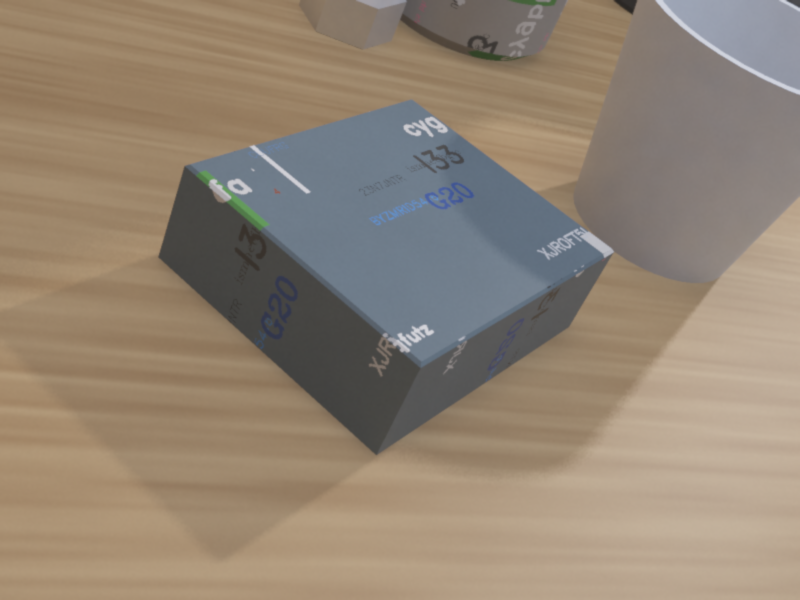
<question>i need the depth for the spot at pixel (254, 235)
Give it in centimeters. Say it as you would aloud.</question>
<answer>twenty-five centimetres</answer>
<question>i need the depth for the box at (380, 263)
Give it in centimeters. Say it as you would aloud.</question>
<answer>twenty-six centimetres</answer>
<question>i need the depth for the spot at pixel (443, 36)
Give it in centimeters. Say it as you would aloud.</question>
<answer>forty-three centimetres</answer>
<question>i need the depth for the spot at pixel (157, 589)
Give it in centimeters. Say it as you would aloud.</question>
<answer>twenty-one centimetres</answer>
